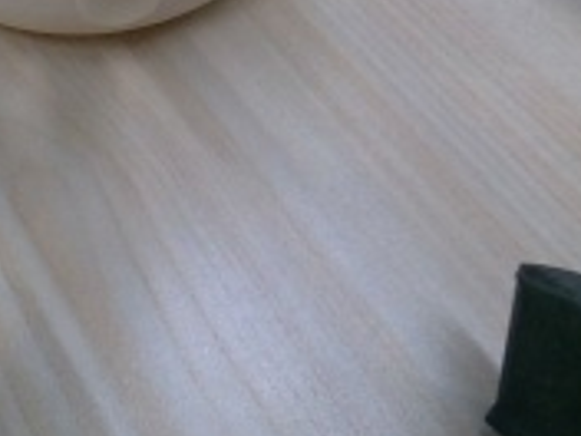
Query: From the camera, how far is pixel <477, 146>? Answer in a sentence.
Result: By my estimate, pixel <477, 146> is 0.13 m from the camera.
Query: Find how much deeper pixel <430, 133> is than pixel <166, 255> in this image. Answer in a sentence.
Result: The depth of pixel <430, 133> exceeds that of pixel <166, 255> by 0.02 m.
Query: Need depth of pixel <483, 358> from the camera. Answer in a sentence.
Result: Along the camera's viewing axis, pixel <483, 358> is 0.11 m out.
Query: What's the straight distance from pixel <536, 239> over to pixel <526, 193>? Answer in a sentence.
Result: The straight-line distance between pixel <536, 239> and pixel <526, 193> is 0.01 m.
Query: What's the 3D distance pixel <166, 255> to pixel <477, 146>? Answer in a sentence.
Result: The direct distance between pixel <166, 255> and pixel <477, 146> works out to 0.06 m.
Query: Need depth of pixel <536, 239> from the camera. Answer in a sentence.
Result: The scene depth at pixel <536, 239> is 0.12 m.
